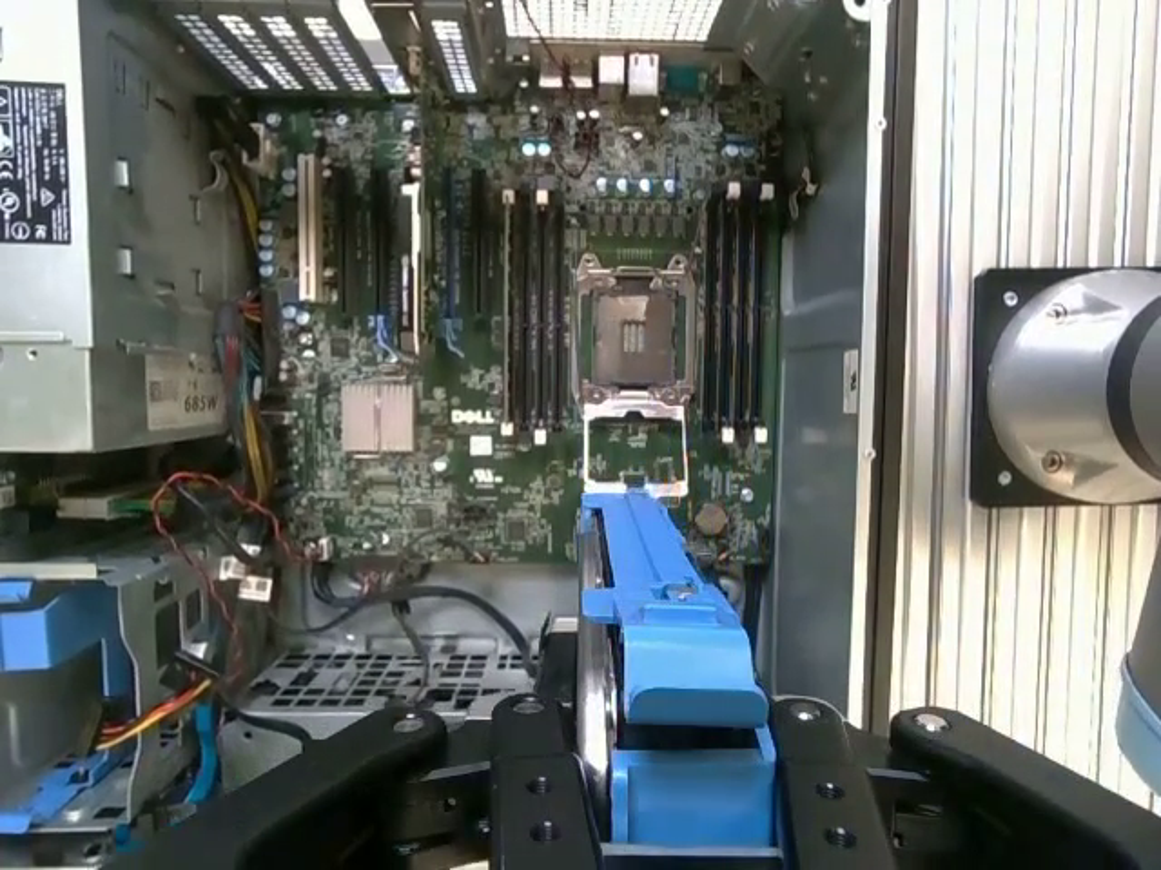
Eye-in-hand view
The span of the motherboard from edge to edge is 31.2cm.
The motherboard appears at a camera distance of 45.5cm.
